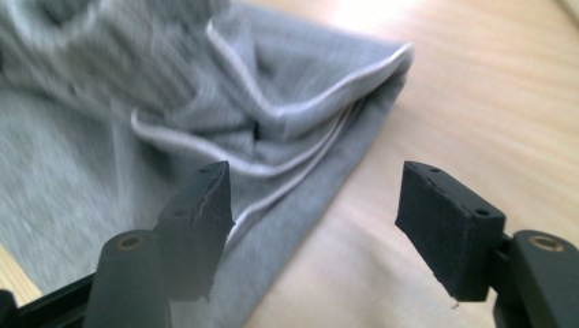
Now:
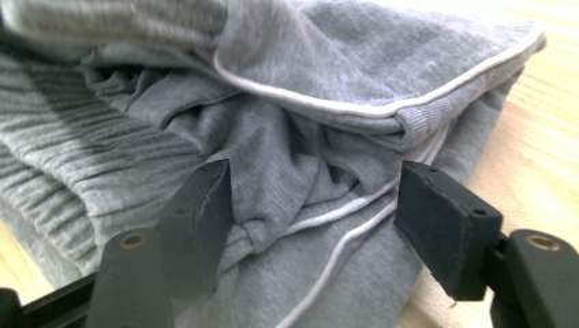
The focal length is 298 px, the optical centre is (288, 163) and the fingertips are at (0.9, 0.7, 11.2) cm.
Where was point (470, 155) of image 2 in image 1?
[355, 148]
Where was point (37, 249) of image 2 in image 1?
out of view
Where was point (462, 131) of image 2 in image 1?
[354, 127]
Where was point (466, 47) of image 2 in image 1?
[339, 64]
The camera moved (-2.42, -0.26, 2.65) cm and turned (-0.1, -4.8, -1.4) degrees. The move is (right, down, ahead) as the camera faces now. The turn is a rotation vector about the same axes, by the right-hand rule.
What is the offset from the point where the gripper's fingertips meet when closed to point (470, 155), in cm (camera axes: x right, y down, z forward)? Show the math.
Match in image 1: (355, 148)
Lens distortion: small
Without the rotation = (355, 148) rotated by (0.1, 4.8, 1.4) degrees = (382, 149)
Shift in x = 382 − 470 = -88 px
Pixels from centre = 382 − 288 = 94 px
Depth = (focal length × move right − pixels from centre × move ahead) / shift = (298 × (-2.42) − 94 × 2.65) / (-88) = (-721.16 − 249.1) / (-88) = -970.26 / (-88) = 11.0 cm
Right of the camera = (x − centre x) × depth / focal length = (470 − 288) × 11.0 / 298 = 6.7 cm
Down from the camera = (y − centre y) × depth / focal length = (155 − 163) × 11.0 / 298 = -0.3 cm
Offset = (right, down, depth) − fingertips = (6.7, -0.3, 11.0) − (0.9, 0.7, 11.2) = (5.8, -1.0, -0.2) cm
Between the fingers? no
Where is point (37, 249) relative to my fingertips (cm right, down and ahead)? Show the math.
Match in image 1: out of view, so can't triangulate
Estimated depth ≈ 10.3 cm
Right of the camera = (x − centre x) × depth / focal length = (37 − 288) × 10.3 / 298 = -8.7 cm
Down from the camera = (y − centre y) × depth / focal length = (249 − 163) × 10.3 / 298 = 3.0 cm
Offset = (right, down, depth) − fingertips = (-8.7, 3.0, 10.3) − (0.9, 0.7, 11.2) = (-9.6, 2.3, -0.9) cm
Between the fingers? no
